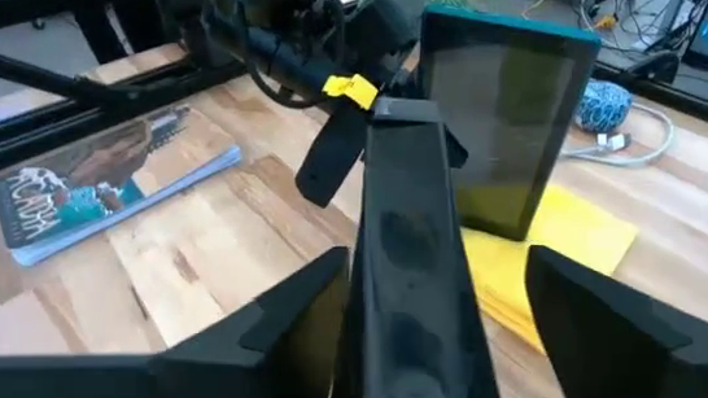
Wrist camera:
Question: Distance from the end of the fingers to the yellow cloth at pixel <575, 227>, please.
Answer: About 31.1 cm

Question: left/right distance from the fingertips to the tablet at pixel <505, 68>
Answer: Right by 5.5 cm

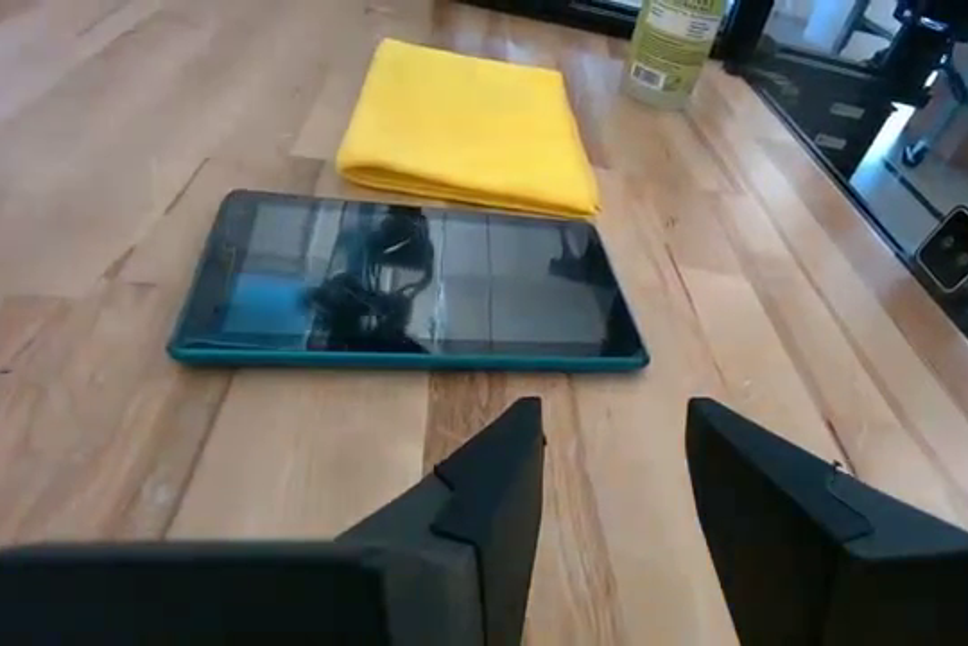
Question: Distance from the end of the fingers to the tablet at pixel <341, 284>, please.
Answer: About 19.1 cm

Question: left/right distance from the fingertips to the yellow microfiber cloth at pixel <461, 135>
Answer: Left by 8.1 cm

